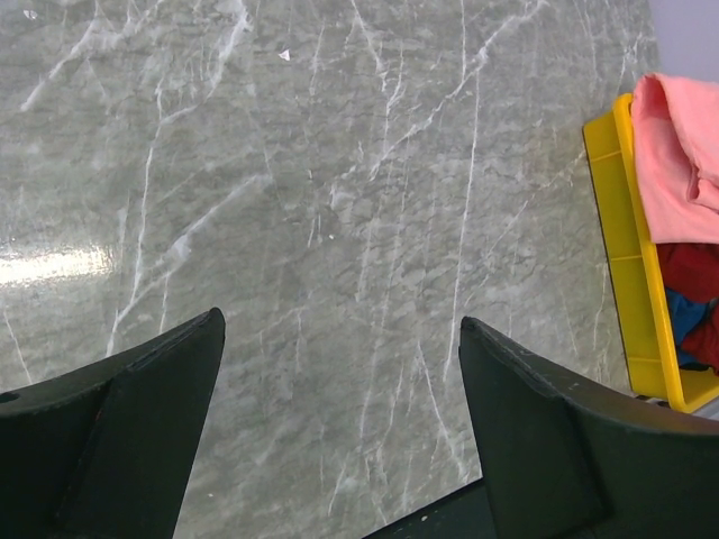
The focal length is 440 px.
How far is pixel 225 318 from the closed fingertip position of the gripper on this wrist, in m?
0.205

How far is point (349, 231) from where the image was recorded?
0.385m

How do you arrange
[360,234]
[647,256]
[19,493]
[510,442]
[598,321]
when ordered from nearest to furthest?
[19,493] → [510,442] → [360,234] → [647,256] → [598,321]

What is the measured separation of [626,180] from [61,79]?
55.5 centimetres

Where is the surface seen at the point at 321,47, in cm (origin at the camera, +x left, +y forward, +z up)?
(3.2, 38.8, 20.0)

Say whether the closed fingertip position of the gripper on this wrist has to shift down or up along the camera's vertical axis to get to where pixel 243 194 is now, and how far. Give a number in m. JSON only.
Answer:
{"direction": "up", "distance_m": 0.079}

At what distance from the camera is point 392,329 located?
397 mm

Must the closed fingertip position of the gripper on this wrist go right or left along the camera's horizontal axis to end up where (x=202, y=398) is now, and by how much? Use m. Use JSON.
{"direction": "left", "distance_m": 0.040}

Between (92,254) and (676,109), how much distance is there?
570 millimetres

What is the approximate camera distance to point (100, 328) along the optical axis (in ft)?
0.960

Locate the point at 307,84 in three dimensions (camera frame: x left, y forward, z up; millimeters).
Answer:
(44, 379, 162)

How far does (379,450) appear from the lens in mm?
380

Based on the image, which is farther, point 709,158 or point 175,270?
point 709,158

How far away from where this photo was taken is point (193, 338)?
0.121 meters

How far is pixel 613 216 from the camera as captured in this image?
1.737 ft

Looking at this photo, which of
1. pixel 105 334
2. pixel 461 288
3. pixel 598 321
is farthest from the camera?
pixel 598 321

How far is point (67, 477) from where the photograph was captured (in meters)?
0.071

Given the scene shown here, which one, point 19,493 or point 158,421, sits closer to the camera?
point 19,493

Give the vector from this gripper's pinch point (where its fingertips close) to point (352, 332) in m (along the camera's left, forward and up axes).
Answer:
(-0.001, 0.228, -0.034)

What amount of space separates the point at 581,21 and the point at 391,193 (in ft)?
1.308

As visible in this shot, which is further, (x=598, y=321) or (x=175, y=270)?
(x=598, y=321)

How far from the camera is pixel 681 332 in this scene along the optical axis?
1.673 feet

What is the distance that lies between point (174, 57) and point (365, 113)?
0.164 metres

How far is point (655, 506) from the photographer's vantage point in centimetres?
5.6

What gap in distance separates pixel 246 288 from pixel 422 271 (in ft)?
0.548

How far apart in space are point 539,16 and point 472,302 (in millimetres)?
371

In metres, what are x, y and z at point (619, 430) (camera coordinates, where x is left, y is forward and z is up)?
(-0.036, 0.060, -0.022)
